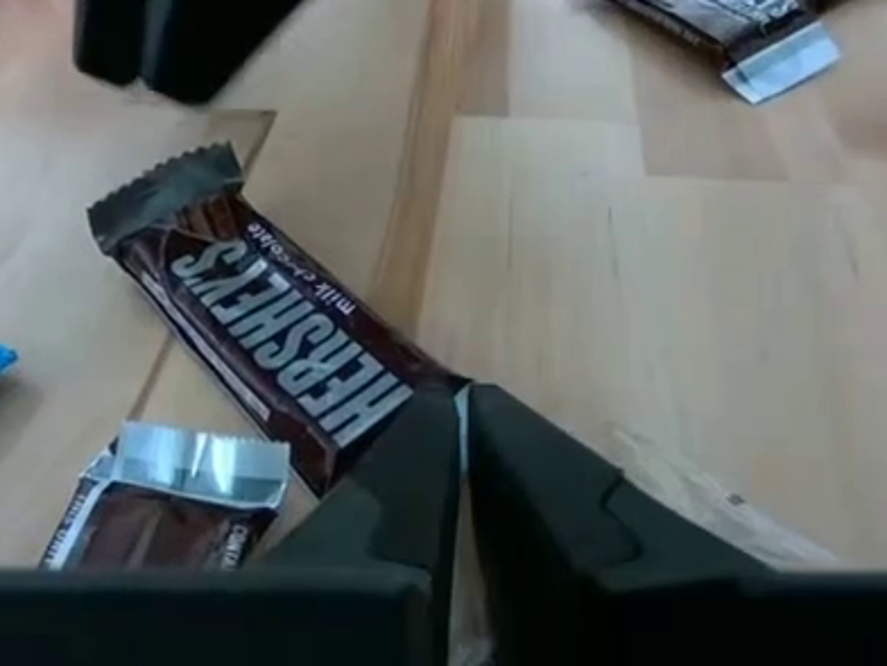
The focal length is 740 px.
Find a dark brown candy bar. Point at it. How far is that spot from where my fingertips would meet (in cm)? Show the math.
Where the fingertips would meet: pixel (463, 416), depth ≈ 11.0 cm
Dark brown candy bar: pixel (311, 361), depth ≈ 11.9 cm
Forward = object depth - fingertip depth = 11.9 - 11.0 = 0.9 cm
Right of the fingertips ≈ -2.4 cm
Down from the fingertips ≈ -0.7 cm
Total distance = √(forward² + right² + down²) = √(0.9² + (-2.4)² + (-0.7)²) = 2.7 cm
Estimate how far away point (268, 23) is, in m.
0.120
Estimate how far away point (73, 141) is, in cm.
18.0
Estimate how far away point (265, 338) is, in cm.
12.3
